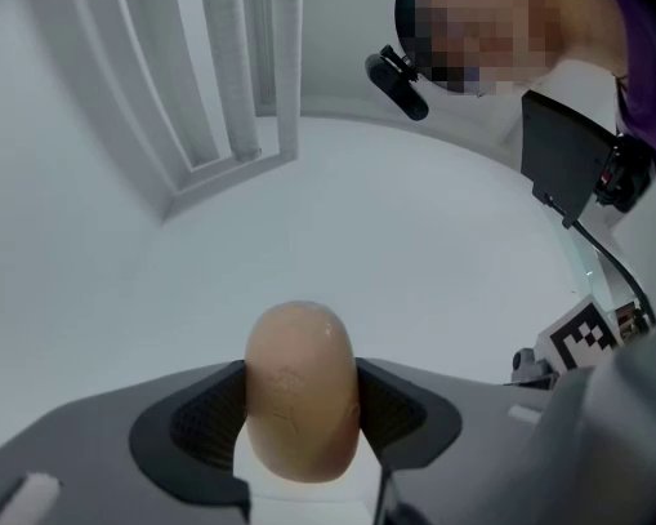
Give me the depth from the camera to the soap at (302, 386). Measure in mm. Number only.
74
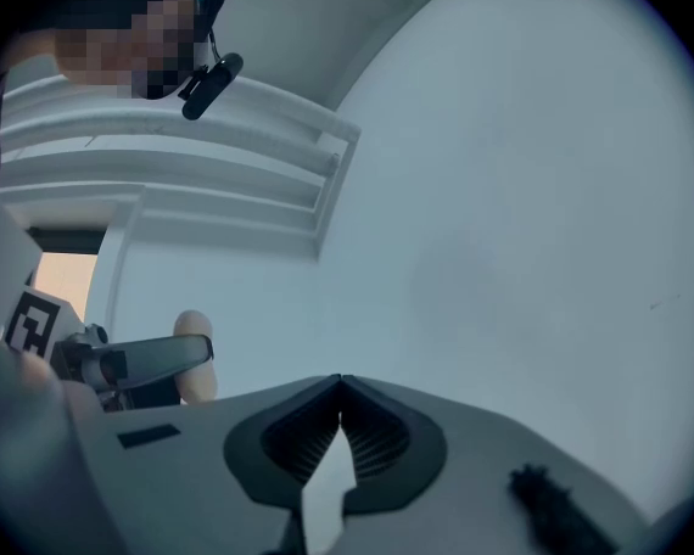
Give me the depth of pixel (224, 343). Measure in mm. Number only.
643
